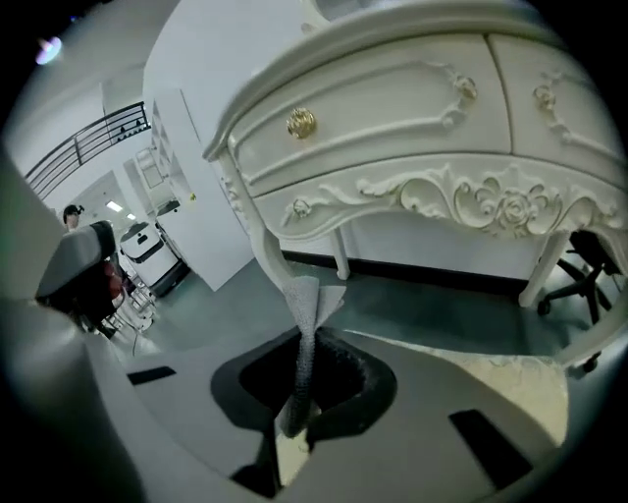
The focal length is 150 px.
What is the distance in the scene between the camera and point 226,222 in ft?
4.08

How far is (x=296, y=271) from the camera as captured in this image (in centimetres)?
107.1

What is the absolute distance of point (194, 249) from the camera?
3.493ft

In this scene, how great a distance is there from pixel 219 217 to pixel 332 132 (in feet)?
4.51

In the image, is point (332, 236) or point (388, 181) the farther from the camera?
point (332, 236)

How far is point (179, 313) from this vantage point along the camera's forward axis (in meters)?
1.19

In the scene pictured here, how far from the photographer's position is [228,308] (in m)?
1.02

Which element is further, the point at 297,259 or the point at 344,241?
the point at 297,259

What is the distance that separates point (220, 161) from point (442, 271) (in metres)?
0.89

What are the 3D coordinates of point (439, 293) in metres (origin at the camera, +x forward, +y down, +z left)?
(0.561, 0.188, -0.603)

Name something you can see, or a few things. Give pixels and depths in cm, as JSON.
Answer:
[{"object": "cloth", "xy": [312, 300], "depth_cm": 11.2}]

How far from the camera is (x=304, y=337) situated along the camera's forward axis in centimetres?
9.8

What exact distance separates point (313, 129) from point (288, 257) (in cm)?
109.0

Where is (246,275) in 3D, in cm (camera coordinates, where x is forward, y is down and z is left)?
(127.4, 20.0, 59.0)

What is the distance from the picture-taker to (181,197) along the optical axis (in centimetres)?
139.8

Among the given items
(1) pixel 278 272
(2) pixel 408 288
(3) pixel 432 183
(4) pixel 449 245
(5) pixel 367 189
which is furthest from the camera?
(2) pixel 408 288

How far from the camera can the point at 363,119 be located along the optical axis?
4.39 inches

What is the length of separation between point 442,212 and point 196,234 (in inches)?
57.45
